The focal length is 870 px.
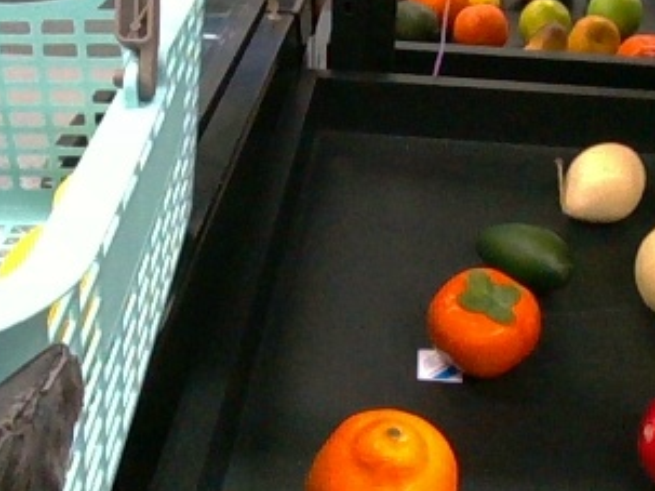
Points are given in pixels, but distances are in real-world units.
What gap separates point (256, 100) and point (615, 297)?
360mm

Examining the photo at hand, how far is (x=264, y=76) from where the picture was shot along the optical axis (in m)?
0.784

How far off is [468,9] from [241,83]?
542 mm

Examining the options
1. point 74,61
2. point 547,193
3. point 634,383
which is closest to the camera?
point 74,61

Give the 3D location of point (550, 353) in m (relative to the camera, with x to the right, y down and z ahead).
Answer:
(0.180, 0.087, 0.697)

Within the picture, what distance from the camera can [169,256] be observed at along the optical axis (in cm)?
47.4

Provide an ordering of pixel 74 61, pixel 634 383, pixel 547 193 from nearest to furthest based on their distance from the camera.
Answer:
pixel 74 61
pixel 634 383
pixel 547 193

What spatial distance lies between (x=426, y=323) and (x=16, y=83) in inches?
14.92

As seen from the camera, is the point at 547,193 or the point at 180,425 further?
the point at 547,193

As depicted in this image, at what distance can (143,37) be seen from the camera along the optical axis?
27.9 cm

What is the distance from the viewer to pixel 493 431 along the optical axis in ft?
2.062

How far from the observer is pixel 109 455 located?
0.358 metres

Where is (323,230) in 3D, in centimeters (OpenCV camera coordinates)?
(-0.4, -1.6, 84.4)

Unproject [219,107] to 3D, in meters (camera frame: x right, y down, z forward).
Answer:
(-0.091, -0.118, 0.730)

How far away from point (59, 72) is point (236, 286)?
0.693 ft

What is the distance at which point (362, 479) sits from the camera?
50.3 centimetres

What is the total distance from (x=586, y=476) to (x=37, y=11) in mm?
468

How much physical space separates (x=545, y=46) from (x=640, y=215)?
1.096 ft

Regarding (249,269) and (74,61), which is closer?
(74,61)

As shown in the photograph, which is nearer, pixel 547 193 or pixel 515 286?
pixel 515 286

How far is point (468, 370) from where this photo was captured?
0.662 m

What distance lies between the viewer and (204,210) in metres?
0.583

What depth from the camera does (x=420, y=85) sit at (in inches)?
38.16
